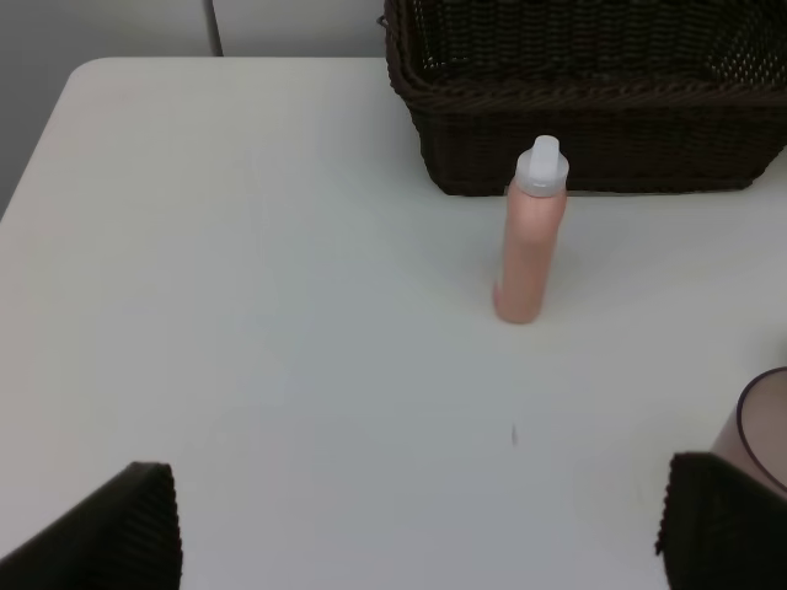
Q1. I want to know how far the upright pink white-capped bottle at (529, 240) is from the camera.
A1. About 41.1 cm from the camera.

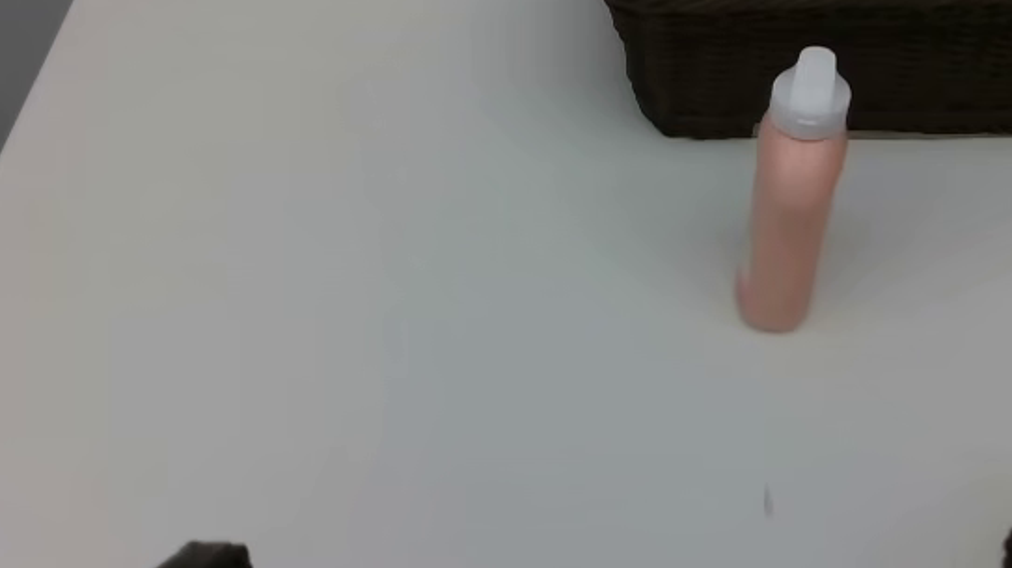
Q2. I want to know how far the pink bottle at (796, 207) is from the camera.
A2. About 41.1 cm from the camera.

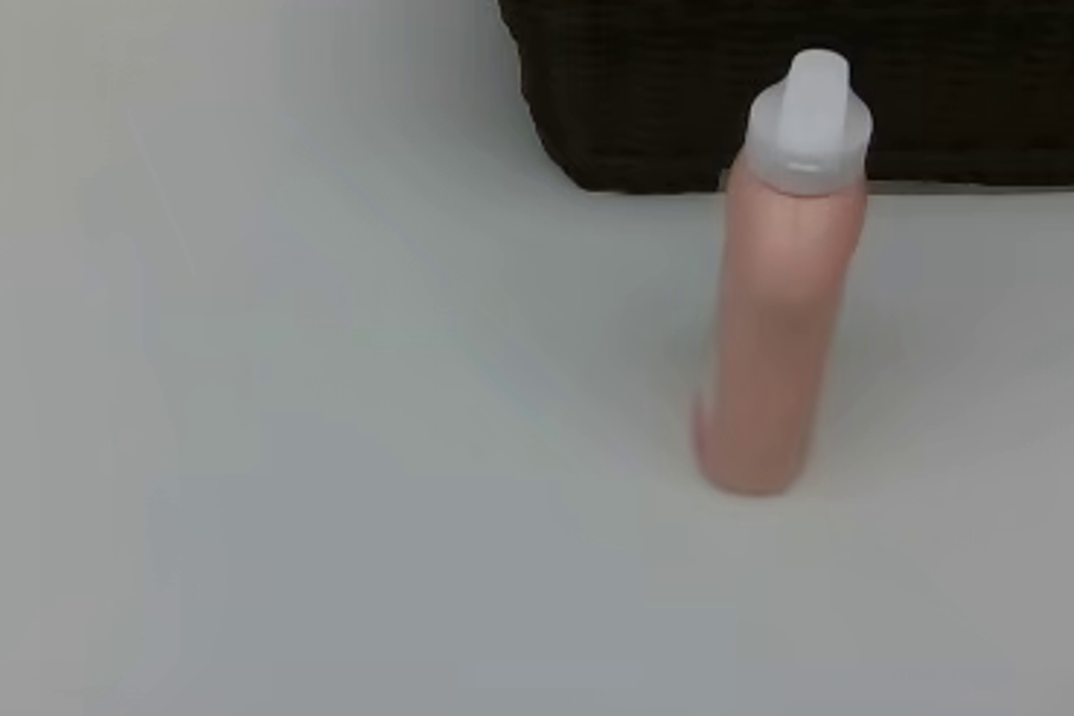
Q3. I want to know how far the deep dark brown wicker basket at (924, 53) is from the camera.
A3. About 49.0 cm from the camera.

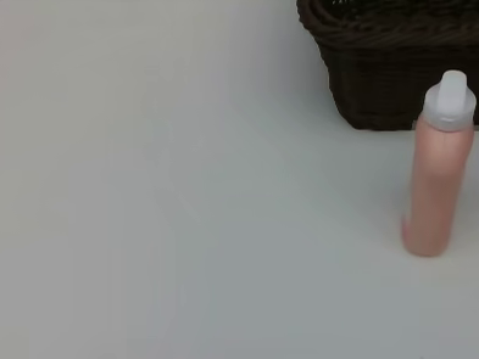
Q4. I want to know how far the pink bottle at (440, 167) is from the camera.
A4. About 40.6 cm from the camera.

